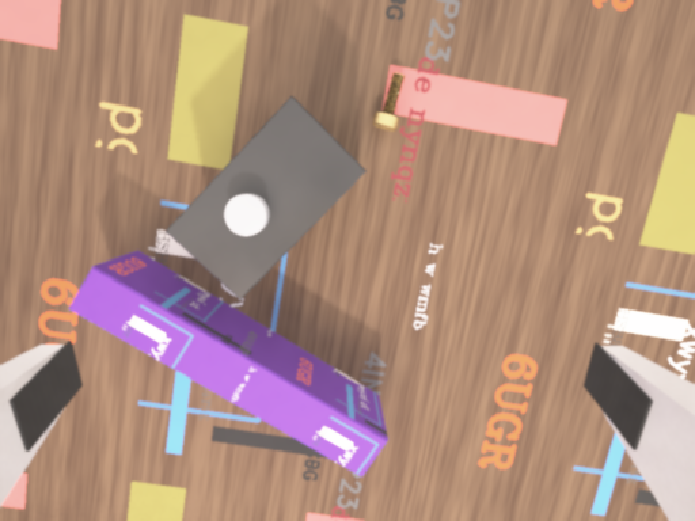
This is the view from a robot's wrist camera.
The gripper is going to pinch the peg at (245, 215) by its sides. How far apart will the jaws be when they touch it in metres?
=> 0.014
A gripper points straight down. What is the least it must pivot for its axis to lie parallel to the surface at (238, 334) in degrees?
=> 0
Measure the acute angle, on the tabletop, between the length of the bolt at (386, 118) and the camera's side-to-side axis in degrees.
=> 74
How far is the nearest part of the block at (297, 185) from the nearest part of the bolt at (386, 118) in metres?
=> 0.021
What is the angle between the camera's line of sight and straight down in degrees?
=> 10
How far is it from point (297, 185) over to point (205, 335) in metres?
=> 0.074
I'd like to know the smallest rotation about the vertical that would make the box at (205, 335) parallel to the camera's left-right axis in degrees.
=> 33
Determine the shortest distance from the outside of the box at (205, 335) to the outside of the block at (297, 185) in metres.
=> 0.025
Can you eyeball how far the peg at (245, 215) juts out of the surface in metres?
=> 0.008
